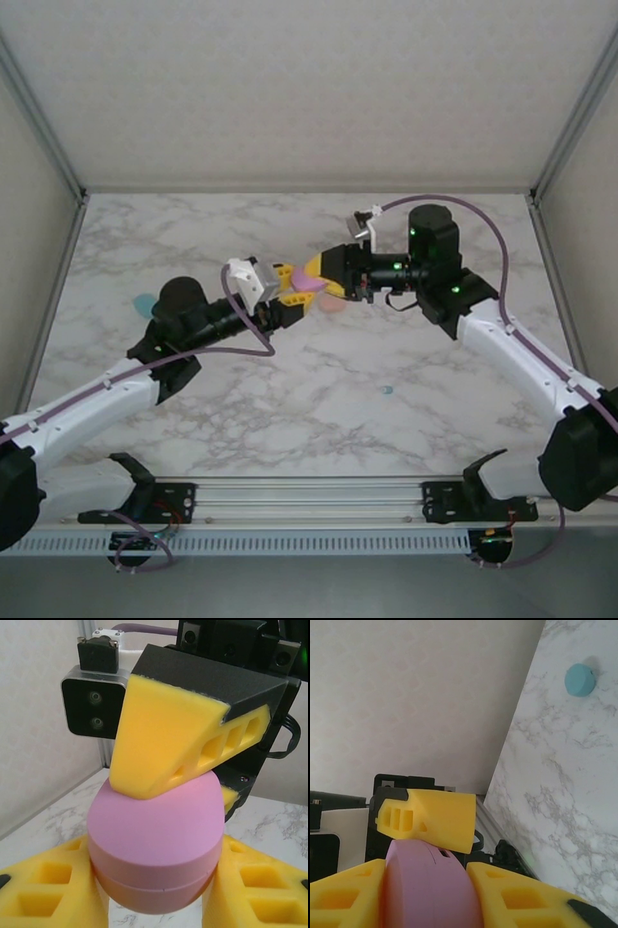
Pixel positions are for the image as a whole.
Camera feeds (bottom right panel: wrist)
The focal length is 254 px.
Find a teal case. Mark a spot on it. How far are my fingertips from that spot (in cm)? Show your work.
Where the fingertips would meet: at (429, 872), depth ≈ 9.3 cm
Teal case: at (577, 679), depth ≈ 42.7 cm
Ahead = object depth - fingertip depth = 42.7 - 9.3 = 33.4 cm
Right of the fingertips ≈ 25.3 cm
Down from the fingertips ≈ -20.0 cm
Total distance = √(ahead² + right² + down²) = √(33.4² + 25.3² + (-20.0)²) = 46.4 cm
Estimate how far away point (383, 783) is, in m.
0.181
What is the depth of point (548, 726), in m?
0.518
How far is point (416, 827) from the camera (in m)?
0.112
